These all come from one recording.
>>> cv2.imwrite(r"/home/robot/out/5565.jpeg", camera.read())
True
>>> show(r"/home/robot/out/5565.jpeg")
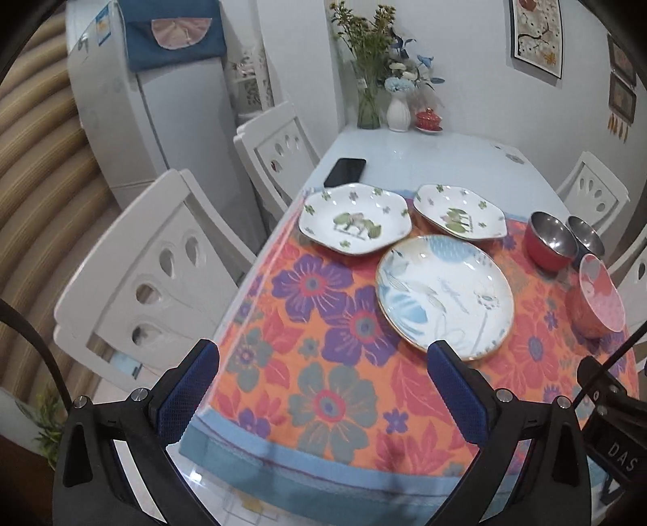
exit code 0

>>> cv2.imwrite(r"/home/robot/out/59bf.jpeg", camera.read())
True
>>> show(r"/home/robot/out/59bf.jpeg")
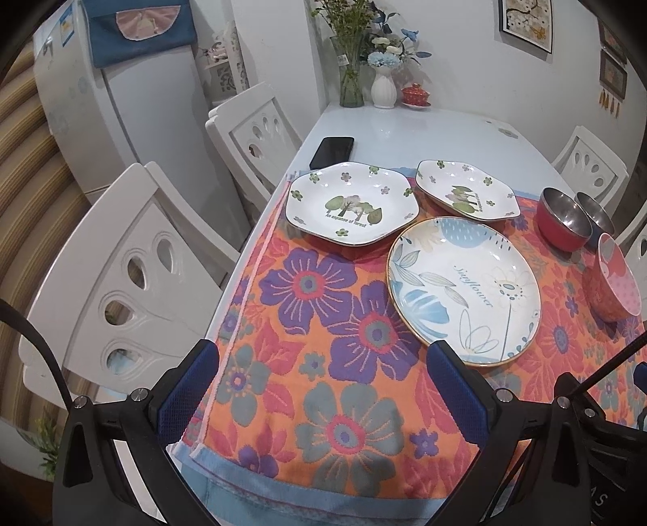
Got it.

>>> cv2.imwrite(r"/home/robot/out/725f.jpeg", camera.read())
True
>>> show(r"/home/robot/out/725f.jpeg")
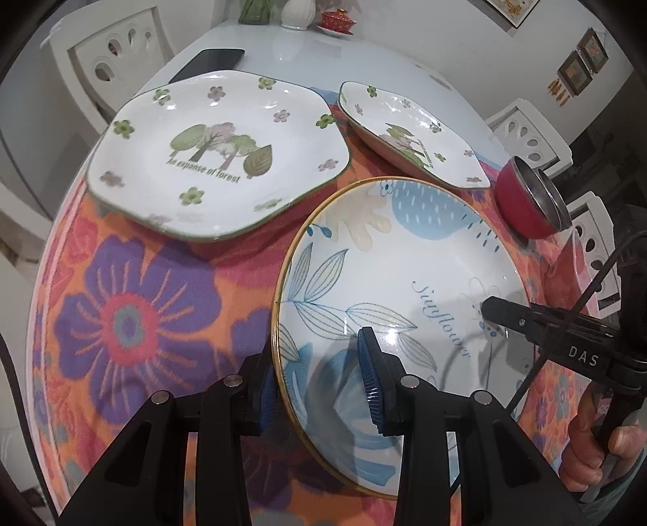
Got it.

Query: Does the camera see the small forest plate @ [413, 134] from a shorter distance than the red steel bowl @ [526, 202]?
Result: nope
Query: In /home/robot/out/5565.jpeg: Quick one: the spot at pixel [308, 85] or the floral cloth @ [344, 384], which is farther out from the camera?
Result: the spot at pixel [308, 85]
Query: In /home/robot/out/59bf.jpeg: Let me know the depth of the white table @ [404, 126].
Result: 615 mm
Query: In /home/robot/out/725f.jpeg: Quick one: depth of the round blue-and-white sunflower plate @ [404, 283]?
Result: 153 mm
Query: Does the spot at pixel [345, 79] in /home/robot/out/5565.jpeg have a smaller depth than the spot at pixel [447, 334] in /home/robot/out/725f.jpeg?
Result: nope
